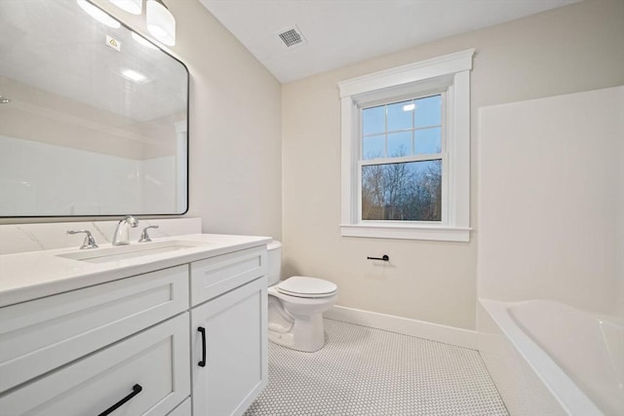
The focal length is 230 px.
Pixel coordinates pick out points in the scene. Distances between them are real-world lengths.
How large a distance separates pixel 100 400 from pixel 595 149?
245 cm

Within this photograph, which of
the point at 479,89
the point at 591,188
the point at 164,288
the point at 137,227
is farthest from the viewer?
the point at 479,89

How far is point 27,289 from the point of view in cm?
43

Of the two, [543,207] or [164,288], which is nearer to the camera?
[164,288]

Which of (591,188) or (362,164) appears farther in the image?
(362,164)

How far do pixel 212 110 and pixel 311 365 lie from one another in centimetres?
182

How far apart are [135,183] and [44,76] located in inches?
19.1

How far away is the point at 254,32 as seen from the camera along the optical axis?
5.63 ft

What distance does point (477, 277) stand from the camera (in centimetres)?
166

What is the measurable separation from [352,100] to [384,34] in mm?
524

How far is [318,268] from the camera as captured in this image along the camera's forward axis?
2.21 m

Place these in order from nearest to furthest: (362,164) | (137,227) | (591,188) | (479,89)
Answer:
(137,227)
(591,188)
(479,89)
(362,164)

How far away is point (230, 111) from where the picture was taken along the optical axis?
172 cm

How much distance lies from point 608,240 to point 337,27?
2164mm

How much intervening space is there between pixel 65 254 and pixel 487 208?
223 cm

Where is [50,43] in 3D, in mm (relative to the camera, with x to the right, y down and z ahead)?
(-1014, -638, 894)

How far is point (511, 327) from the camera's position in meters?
1.24

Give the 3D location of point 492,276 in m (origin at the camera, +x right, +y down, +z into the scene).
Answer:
(1.24, 0.47, 1.58)

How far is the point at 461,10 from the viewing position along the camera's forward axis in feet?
4.98

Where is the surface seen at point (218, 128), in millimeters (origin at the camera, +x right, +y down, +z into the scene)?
(-655, -562, 1621)

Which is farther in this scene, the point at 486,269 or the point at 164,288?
the point at 486,269

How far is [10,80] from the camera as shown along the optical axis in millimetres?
796

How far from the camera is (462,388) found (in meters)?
1.31
